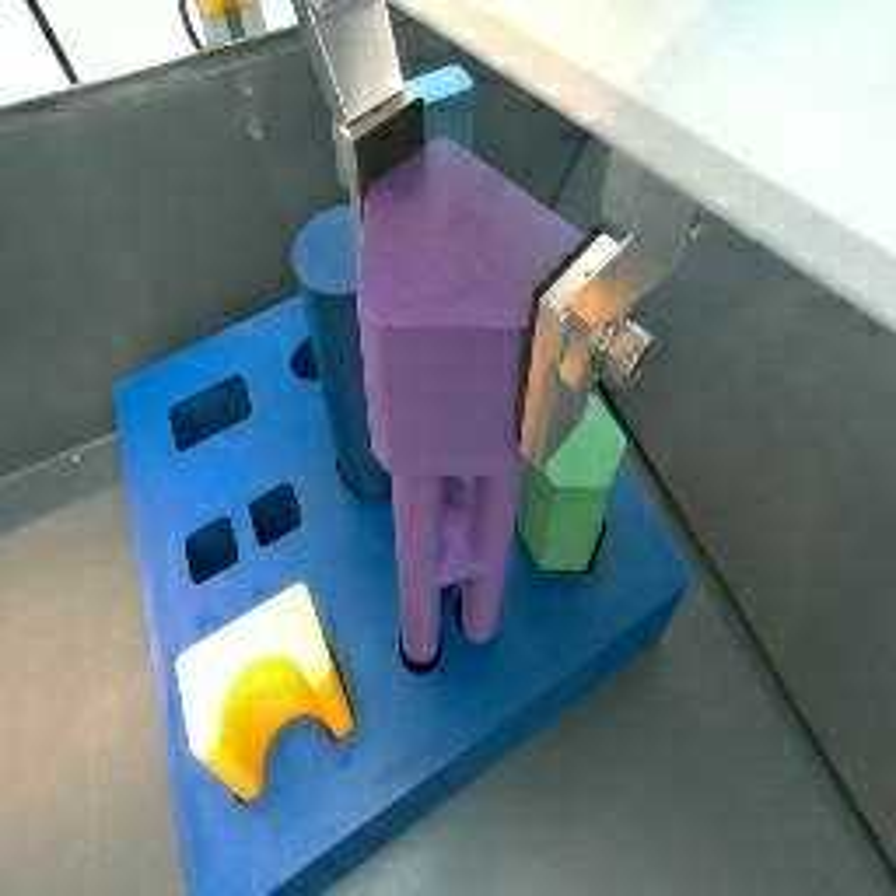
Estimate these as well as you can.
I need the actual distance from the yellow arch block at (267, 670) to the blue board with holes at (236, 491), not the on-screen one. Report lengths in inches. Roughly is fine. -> 4
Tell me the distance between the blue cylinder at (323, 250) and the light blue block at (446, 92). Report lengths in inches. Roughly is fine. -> 4
